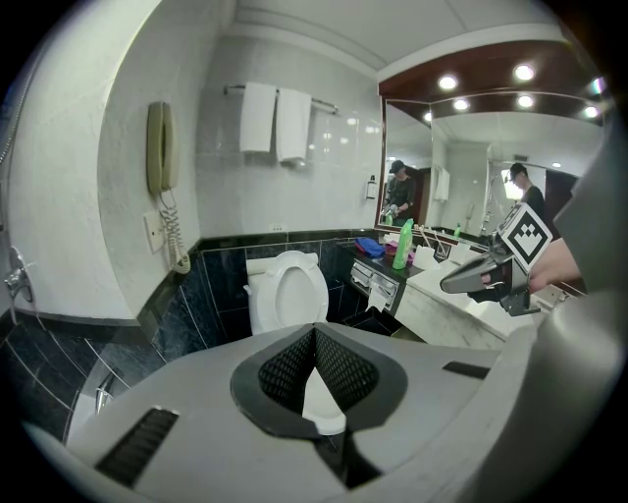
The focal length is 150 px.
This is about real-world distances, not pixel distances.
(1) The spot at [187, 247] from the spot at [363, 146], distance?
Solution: 116.1 centimetres
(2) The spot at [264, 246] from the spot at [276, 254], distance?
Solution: 9.0 centimetres
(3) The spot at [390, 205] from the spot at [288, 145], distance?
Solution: 88.8 centimetres
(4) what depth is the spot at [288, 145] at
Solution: 59.4 centimetres
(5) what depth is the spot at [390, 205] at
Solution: 108.7 centimetres
